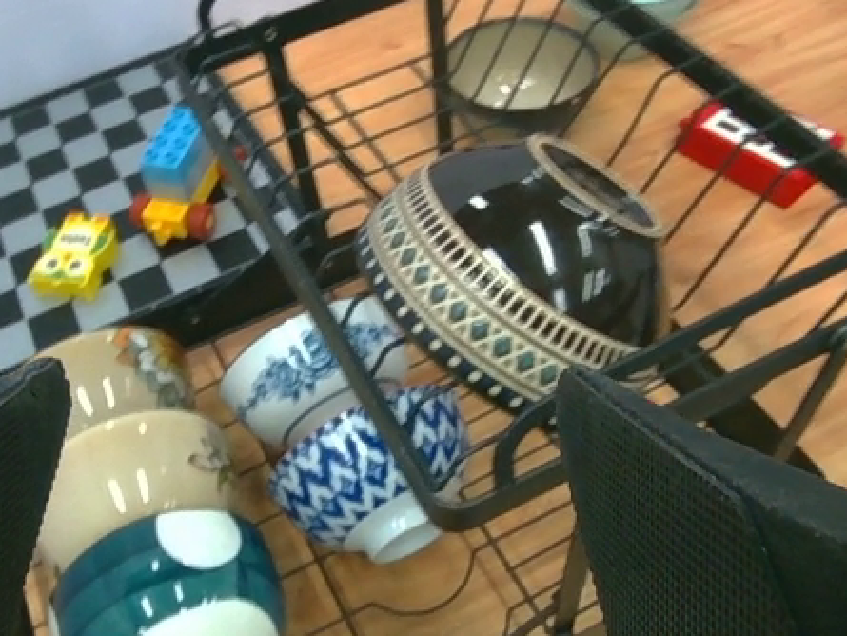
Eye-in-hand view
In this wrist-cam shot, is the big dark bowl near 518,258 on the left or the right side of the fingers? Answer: Right.
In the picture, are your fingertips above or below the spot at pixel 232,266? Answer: Below.
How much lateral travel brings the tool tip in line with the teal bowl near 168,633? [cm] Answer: 6.2 cm left.
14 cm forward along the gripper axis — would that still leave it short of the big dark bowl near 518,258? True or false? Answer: False.
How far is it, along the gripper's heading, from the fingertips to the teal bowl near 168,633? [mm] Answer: 26 mm.
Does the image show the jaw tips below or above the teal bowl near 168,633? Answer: Above.
